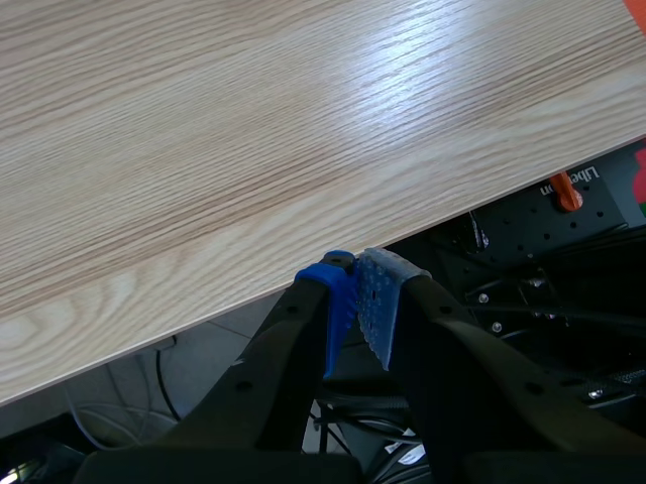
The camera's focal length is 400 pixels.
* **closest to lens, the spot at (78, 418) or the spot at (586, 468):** the spot at (586, 468)
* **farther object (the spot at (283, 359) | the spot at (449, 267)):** the spot at (449, 267)
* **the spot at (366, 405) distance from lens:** 36.4 centimeters
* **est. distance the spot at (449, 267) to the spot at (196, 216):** 27.6 centimeters
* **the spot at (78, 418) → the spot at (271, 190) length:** 81.3 centimeters
